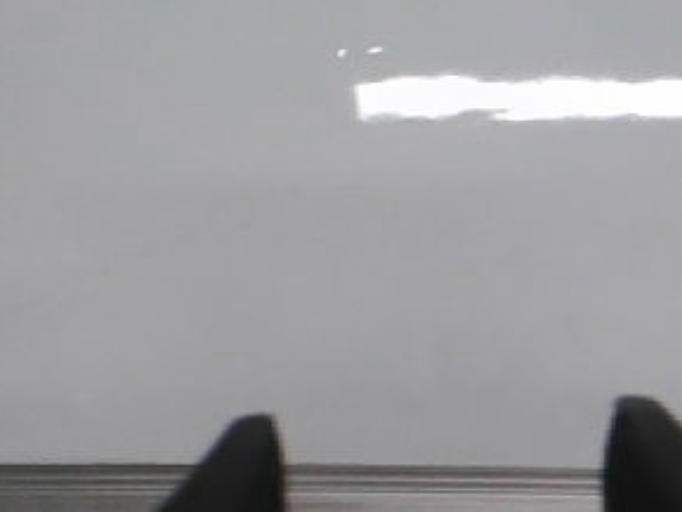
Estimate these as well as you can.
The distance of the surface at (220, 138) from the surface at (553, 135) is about 10.3cm.
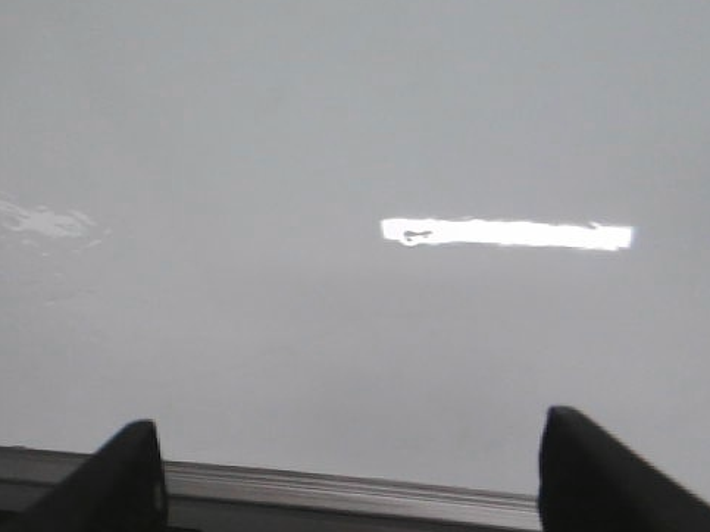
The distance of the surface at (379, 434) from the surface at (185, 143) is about 18.5cm.
